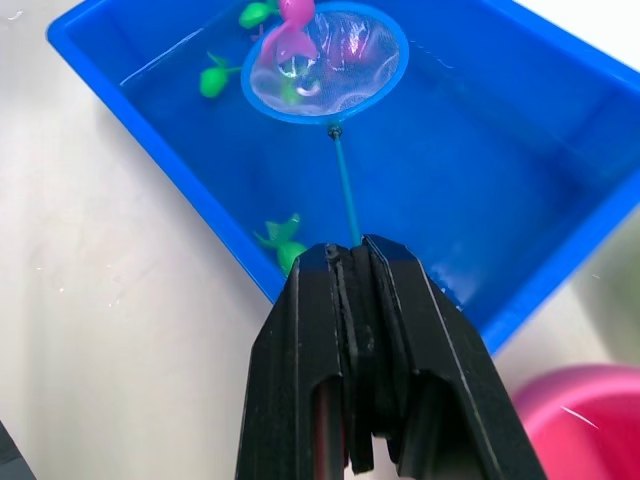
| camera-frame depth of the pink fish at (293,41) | 7.3 in |
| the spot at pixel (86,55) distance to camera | 9.8 in |
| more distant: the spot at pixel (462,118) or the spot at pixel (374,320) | The spot at pixel (462,118) |
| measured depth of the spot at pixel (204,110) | 11.0 in |
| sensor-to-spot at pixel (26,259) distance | 10.5 in |
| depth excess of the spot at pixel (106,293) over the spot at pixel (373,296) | 7.1 in |
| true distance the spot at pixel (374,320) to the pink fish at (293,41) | 6.4 in |
